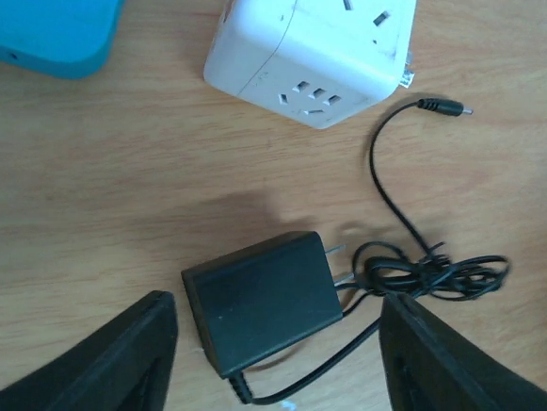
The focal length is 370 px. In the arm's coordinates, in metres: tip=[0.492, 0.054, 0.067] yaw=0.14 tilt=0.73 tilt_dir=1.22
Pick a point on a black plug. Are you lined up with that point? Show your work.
Black plug: at (261, 303)
Where the gripper would land if it went straight down: (245, 298)
Offset right in the picture ≈ 0.006 m
Offset up in the picture ≈ -0.002 m
Picture right, in the arm's axes = (cos(yaw), sin(yaw)) = (cos(0.14), sin(0.14)) = (0.990, 0.140)
Picture up, in the arm's axes = (-sin(yaw), cos(yaw)) = (-0.140, 0.990)
Move = offset right × picture right + offset up × picture up = 0.006 × (0.990, 0.140) + (-0.002) × (-0.140, 0.990) = (0.006, -0.001) m
New position = tip + move = (0.492, 0.054) + (0.006, -0.001) = (0.498, 0.053) m
Length of the move = √(0.006² + (-0.001)²) = 0.006 m
Lined up (within 0.02 m)? 0.006 < 0.02, so yes
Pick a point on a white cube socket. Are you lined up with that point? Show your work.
White cube socket: at (316, 34)
Where the gripper would land if it went straight down: (245, 298)
Offset right in the picture ≈ 0.009 m
Offset up in the picture ≈ 0.079 m
Picture right, in the arm's axes = (cos(yaw), sin(yaw)) = (cos(0.14), sin(0.14)) = (0.990, 0.140)
Picture up, in the arm's axes = (-sin(yaw), cos(yaw)) = (-0.140, 0.990)
Move = offset right × picture right + offset up × picture up = 0.009 × (0.990, 0.140) + 0.079 × (-0.140, 0.990) = (-0.002, 0.079) m
New position = tip + move = (0.492, 0.054) + (-0.002, 0.079) = (0.490, 0.133) m
Length of the move = √((-0.002)² + 0.079²) = 0.079 m
Lined up (within 0.02 m)? 0.079 ≥ 0.02, so no
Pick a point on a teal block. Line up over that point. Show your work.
Teal block: at (43, 5)
Where the gripper would land if it went straight down: (245, 298)
Offset right in the picture ≈ -0.069 m
Offset up in the picture ≈ 0.093 m
Picture right, in the arm's axes = (cos(yaw), sin(yaw)) = (cos(0.14), sin(0.14)) = (0.990, 0.140)
Picture up, in the arm's axes = (-sin(yaw), cos(yaw)) = (-0.140, 0.990)
Move = offset right × picture right + offset up × picture up = -0.069 × (0.990, 0.140) + 0.093 × (-0.140, 0.990) = (-0.081, 0.082) m
New position = tip + move = (0.492, 0.054) + (-0.081, 0.082) = (0.411, 0.136) m
Length of the move = √((-0.081)² + 0.082²) = 0.115 m
Lined up to begin with (within 0.02 m)? 0.115 ≥ 0.02, so no
